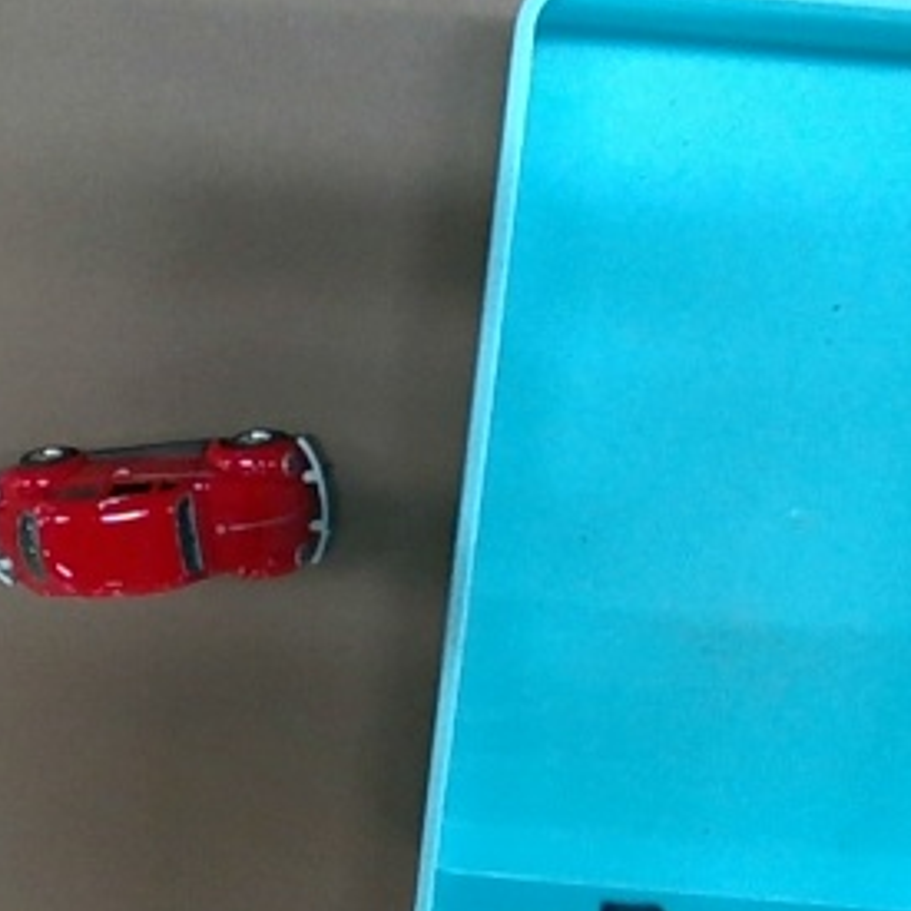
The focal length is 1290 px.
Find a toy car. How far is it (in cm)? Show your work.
Pixel: (120, 521)
Opposite edges: (146, 448), (159, 590)
Size in pixels = √((159 - 146)² + (590 - 448)²) = 143 px
Physical size ≈ 4.6 cm
Depth = focal length · physical size / size in pixels = 1290 · 4.6 / 143 = 41.5 cm
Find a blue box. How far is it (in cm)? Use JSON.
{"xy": [909, 621], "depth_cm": 43.1}
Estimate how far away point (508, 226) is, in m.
0.294
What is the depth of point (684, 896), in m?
0.468
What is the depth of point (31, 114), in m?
0.392
